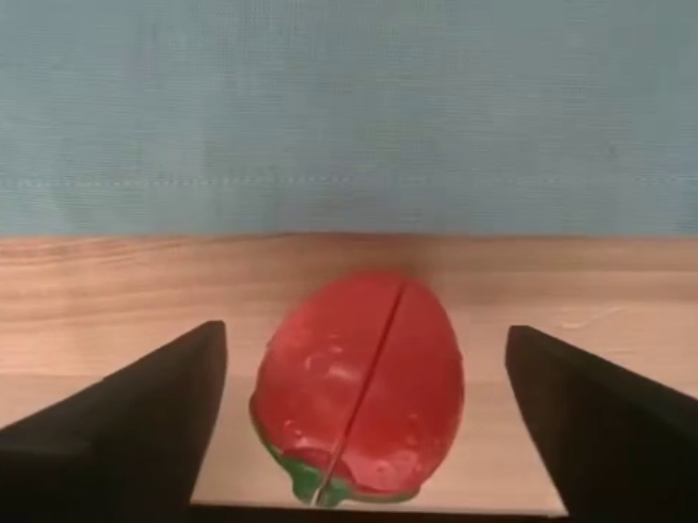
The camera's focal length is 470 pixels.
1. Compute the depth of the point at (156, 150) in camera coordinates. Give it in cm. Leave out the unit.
10.3
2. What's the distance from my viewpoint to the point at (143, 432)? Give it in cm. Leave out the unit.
6.3
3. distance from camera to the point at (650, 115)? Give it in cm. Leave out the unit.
9.6
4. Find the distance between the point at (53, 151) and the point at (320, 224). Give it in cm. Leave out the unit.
6.3
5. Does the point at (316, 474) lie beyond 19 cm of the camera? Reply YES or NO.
NO
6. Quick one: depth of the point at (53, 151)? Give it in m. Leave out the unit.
0.104
